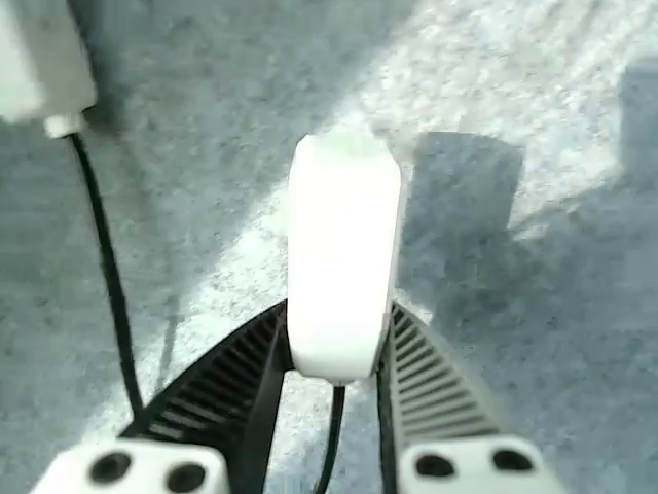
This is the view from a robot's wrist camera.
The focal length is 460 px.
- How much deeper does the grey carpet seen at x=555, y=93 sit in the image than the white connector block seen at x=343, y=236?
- About 4.5 cm
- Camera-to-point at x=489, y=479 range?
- About 6.9 cm
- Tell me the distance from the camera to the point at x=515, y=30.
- About 14.4 cm
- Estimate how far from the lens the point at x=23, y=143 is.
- About 17.2 cm
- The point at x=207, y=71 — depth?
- About 15.7 cm
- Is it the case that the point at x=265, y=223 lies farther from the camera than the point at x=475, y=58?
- Yes
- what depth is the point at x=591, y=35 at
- About 14.3 cm
